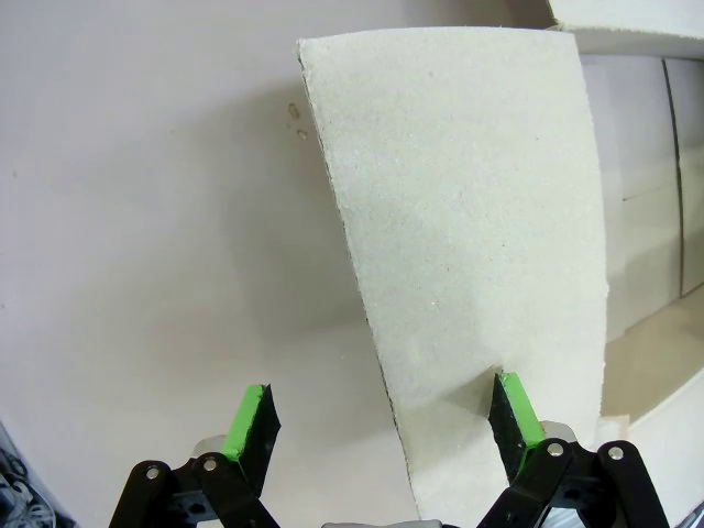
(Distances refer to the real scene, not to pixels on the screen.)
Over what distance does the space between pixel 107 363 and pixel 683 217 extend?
0.517m

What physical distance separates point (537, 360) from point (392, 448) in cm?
18.9

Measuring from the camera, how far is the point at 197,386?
9.99 inches

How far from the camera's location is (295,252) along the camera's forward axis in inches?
9.52

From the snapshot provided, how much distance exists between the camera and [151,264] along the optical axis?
8.94 inches

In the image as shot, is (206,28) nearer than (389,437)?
Yes

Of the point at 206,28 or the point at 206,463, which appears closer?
the point at 206,463

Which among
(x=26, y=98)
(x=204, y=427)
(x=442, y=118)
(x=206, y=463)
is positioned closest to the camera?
(x=206, y=463)

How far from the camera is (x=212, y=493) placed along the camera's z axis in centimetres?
8.1

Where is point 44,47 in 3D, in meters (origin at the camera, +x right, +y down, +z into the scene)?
(-0.201, -0.145, 0.173)

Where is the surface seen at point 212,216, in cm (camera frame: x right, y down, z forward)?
(-8.3, -3.2, 22.7)

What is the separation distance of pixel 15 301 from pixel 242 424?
0.233 meters

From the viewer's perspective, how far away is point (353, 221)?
12.4 centimetres

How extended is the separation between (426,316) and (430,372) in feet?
0.070

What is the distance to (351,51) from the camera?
0.357ft

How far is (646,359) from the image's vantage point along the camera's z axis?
0.265m

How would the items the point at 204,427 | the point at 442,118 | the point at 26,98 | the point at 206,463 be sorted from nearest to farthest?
the point at 206,463
the point at 442,118
the point at 26,98
the point at 204,427

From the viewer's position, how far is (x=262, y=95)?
21.3cm

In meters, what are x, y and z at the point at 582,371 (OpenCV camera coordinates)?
(0.103, 0.045, 0.154)

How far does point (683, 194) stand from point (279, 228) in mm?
375

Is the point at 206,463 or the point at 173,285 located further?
the point at 173,285

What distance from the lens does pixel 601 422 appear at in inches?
7.49

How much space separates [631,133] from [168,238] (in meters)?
0.358
